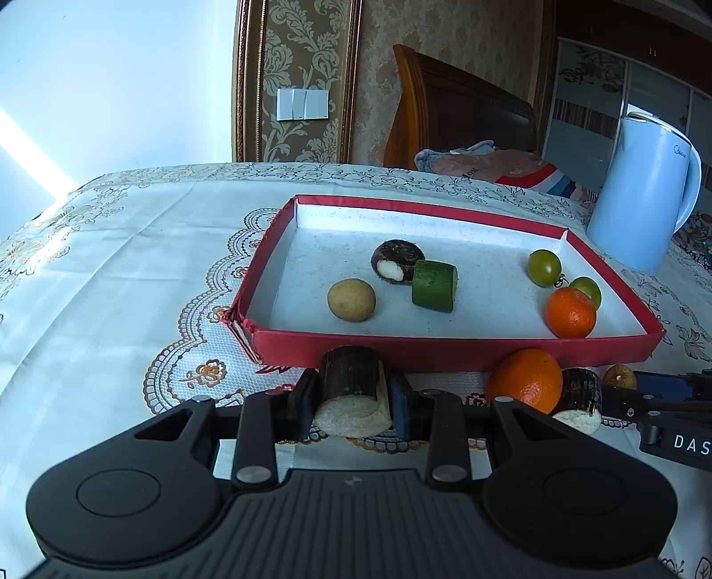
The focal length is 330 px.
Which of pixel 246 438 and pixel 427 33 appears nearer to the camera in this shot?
pixel 246 438

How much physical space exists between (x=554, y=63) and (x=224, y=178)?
3.48m

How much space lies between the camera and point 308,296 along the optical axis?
23.6 centimetres

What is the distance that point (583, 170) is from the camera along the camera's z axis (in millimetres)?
2695

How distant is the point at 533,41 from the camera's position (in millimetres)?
1755

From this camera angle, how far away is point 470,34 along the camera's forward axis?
48.29 inches

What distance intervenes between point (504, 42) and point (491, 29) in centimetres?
22.5

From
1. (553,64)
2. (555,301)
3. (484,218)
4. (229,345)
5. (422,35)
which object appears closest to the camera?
(229,345)

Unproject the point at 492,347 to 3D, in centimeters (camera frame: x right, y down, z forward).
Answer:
(7.5, 2.7, 16.7)

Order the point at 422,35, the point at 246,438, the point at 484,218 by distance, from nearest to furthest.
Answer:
the point at 246,438 < the point at 484,218 < the point at 422,35

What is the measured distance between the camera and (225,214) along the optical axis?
0.35 metres

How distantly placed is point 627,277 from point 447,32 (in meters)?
1.41

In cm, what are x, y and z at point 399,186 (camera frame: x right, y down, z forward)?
(7.0, -16.5, 47.9)

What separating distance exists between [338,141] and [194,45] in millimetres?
542

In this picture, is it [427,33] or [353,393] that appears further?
[427,33]

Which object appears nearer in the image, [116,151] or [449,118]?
[116,151]

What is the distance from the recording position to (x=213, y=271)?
254mm

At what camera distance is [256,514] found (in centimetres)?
4.8

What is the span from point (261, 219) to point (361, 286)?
0.615 feet

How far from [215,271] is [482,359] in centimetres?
20.8

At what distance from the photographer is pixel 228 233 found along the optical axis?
30.9cm

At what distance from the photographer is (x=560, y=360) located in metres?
0.18

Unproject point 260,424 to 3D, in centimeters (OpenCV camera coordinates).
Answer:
(-2.4, 3.3, 8.0)
